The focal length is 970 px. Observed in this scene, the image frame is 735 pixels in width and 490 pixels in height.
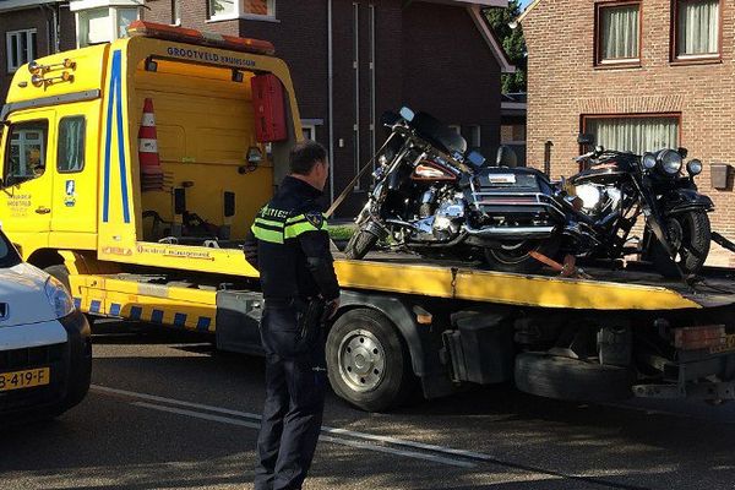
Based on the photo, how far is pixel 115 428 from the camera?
6.68 m

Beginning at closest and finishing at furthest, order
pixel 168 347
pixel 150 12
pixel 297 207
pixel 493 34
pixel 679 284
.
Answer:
pixel 297 207 < pixel 679 284 < pixel 168 347 < pixel 150 12 < pixel 493 34

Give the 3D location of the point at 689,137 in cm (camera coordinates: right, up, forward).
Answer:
(636, 212, 1914)

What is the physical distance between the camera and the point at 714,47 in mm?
19000

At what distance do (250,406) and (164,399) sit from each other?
0.69 meters

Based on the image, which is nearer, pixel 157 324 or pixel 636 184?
pixel 636 184

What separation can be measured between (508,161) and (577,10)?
13.7 meters

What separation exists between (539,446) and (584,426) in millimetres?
702

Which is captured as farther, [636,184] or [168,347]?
[168,347]

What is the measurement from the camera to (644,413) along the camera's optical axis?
24.1ft

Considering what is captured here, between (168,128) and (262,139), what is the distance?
40.4 inches

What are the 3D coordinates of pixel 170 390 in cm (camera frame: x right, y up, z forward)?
(-159, -117, 782)

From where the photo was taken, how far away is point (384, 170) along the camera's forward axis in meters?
8.05

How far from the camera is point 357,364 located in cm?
712

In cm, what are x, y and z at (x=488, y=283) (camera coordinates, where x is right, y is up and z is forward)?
(79, -25, 632)

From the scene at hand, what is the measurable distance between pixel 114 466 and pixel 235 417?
1.29 metres

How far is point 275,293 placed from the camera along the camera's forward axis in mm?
4941

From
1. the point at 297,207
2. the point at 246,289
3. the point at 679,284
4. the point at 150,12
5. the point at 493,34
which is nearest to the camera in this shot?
the point at 297,207

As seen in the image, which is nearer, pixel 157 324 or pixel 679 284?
pixel 679 284

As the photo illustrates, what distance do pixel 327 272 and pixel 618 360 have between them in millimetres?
2169

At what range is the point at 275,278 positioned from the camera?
16.2ft

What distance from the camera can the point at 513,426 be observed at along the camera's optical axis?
689 centimetres

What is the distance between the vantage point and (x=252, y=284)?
812 cm
